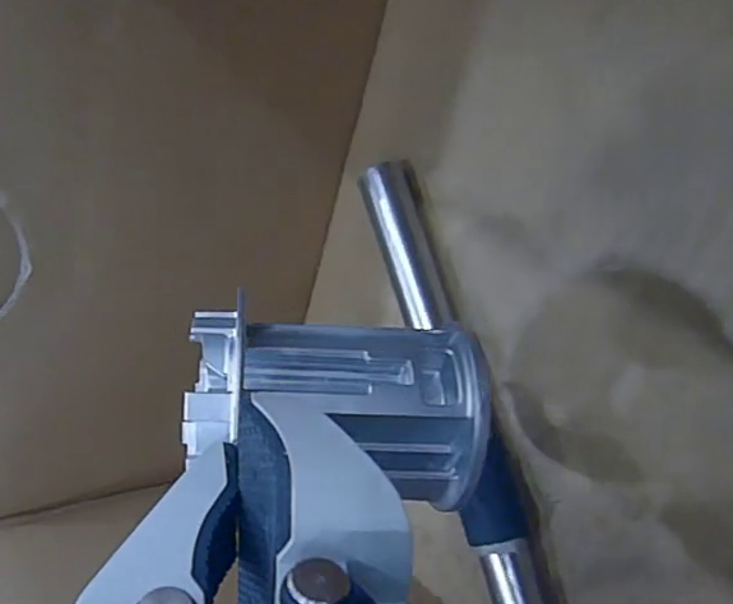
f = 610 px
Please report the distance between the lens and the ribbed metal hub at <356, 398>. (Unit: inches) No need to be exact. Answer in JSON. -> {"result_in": 5}
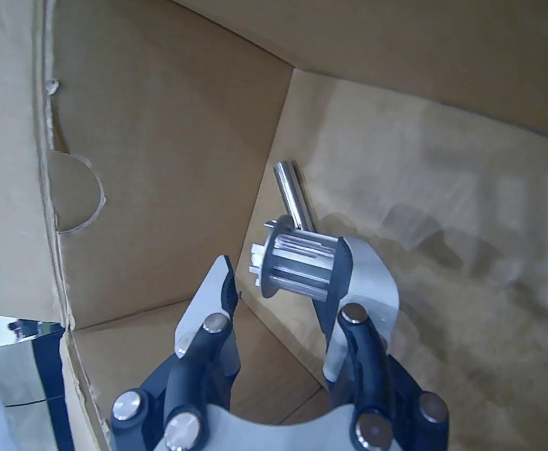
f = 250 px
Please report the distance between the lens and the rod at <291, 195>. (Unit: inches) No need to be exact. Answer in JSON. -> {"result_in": 8}
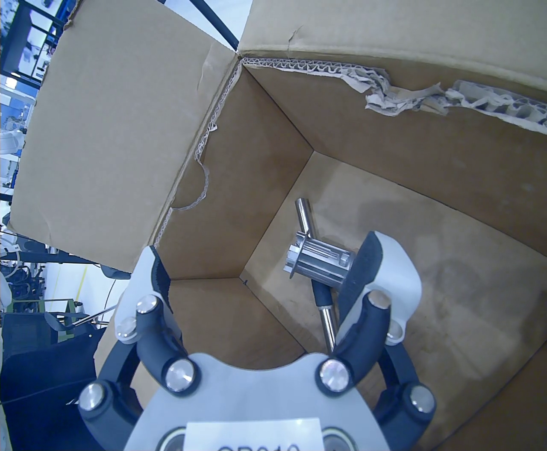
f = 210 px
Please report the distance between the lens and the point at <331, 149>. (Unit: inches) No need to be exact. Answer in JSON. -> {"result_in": 9}
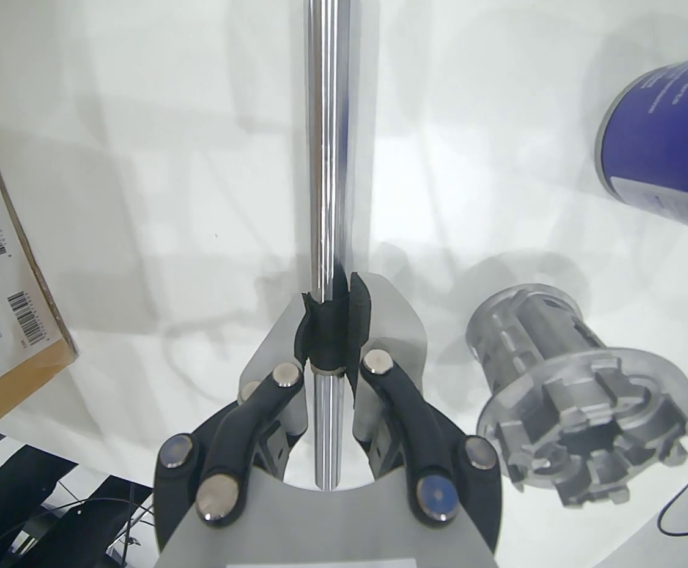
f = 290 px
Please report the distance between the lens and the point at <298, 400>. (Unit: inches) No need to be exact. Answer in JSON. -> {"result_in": 3}
